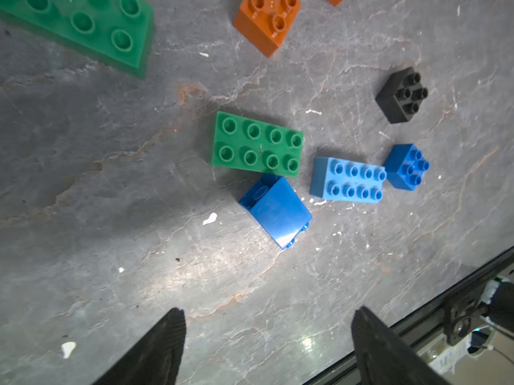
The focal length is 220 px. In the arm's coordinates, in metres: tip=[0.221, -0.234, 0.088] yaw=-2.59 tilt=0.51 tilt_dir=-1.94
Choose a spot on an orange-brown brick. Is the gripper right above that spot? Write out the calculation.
Orange-brown brick: at (266, 18)
Spot straight below the gripper: (224, 247)
Error right in the picture ≈ 0.026 m
Error up in the picture ≈ 0.146 m
Picture right, in the arm's axes = (cos(yaw), sin(yaw)) = (cos(-2.59), sin(-2.59)) = (-0.852, -0.524)
Picture up, in the arm's axes = (-sin(yaw), cos(yaw)) = (0.524, -0.852)
Move = error right × picture right + error up × picture up = 0.026 × (-0.852, -0.524) + 0.146 × (0.524, -0.852) = (0.054, -0.138) m
Target = tip + move = (0.221, -0.234) + (0.054, -0.138) = (0.275, -0.372) m
Length of the move = √(0.054² + (-0.138)²) = 0.148 m
Lined up (within 0.02 m)? 0.148 ≥ 0.02, so no
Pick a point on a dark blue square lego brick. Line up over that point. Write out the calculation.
Dark blue square lego brick: at (407, 165)
Spot straight below the gripper: (224, 247)
Error right in the picture ≈ 0.169 m
Error up in the picture ≈ 0.058 m
Picture right, in the arm's axes = (cos(yaw), sin(yaw)) = (cos(-2.59), sin(-2.59)) = (-0.852, -0.524)
Picture up, in the arm's axes = (-sin(yaw), cos(yaw)) = (0.524, -0.852)
Move = error right × picture right + error up × picture up = 0.169 × (-0.852, -0.524) + 0.058 × (0.524, -0.852) = (-0.114, -0.138) m
Target = tip + move = (0.221, -0.234) + (-0.114, -0.138) = (0.107, -0.372) m
Length of the move = √((-0.114)² + (-0.138)²) = 0.179 m
Lined up to begin with (within 0.02 m)? 0.179 ≥ 0.02, so no
